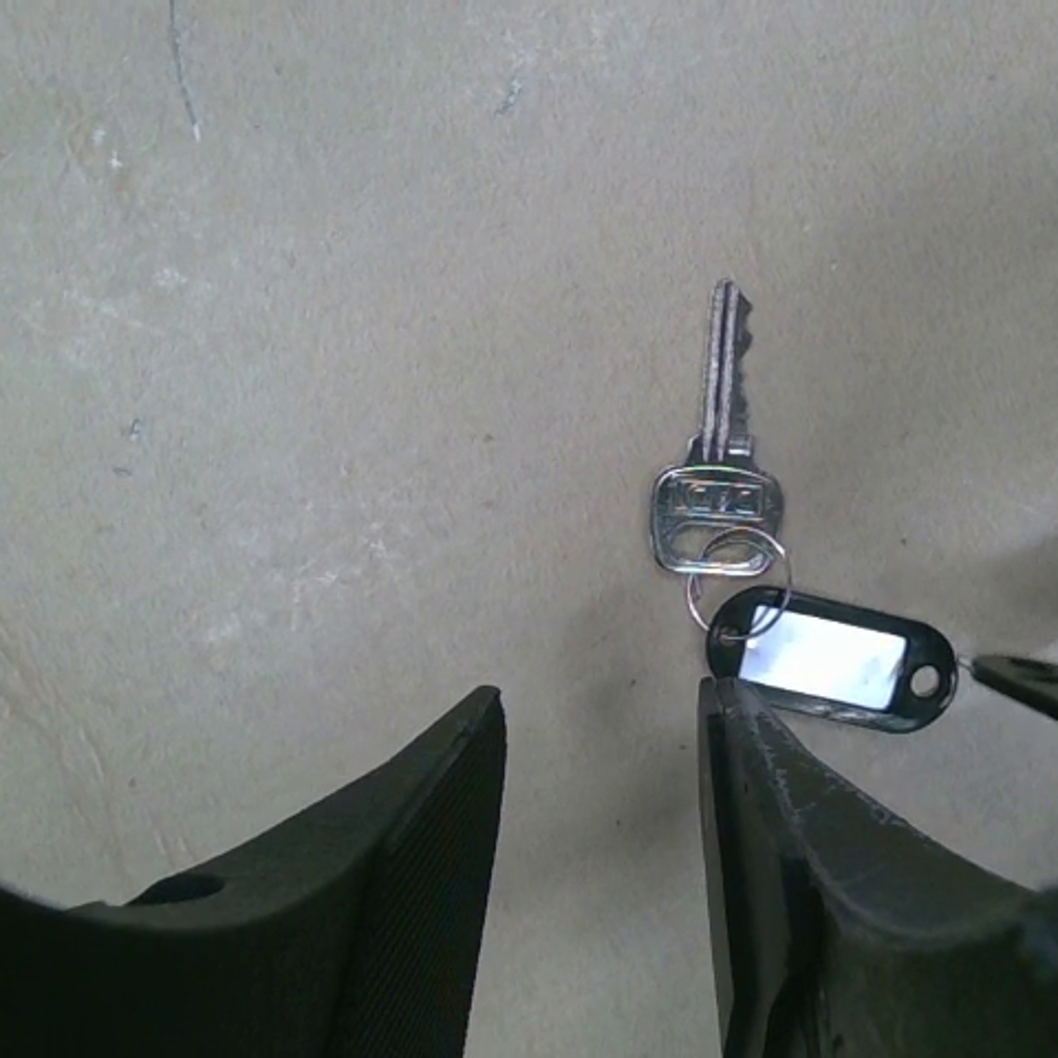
Query: Taking the top-left corner as the origin, which would have the minimum y pixel coordinate, the silver key at (x=717, y=494) or the dark-tagged key at (x=854, y=666)?
Result: the silver key
Query: Which side of centre would the dark-tagged key at (x=854, y=666) appear on in a copy of this photo wrongly mirrored left-to-right twice, left or right?
Result: right
